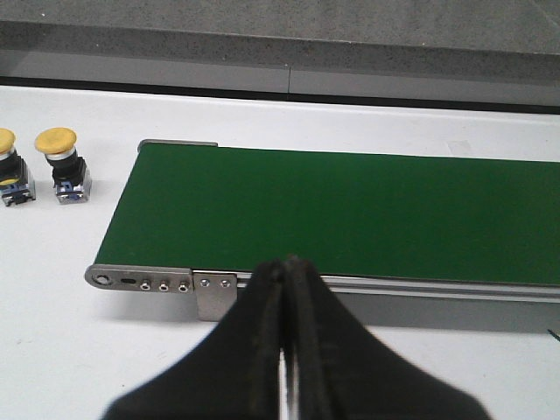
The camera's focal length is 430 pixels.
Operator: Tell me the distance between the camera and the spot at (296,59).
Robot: 577 millimetres.
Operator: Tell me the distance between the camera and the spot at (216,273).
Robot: 328 millimetres.
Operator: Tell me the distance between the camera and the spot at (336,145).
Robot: 557 millimetres.
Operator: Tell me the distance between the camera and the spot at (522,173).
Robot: 425 millimetres.
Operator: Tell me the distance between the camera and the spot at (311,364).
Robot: 73 millimetres.
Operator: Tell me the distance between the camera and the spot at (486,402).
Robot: 337 millimetres.
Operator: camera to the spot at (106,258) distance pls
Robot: 331 millimetres.
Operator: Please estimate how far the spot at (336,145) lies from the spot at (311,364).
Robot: 496 millimetres.
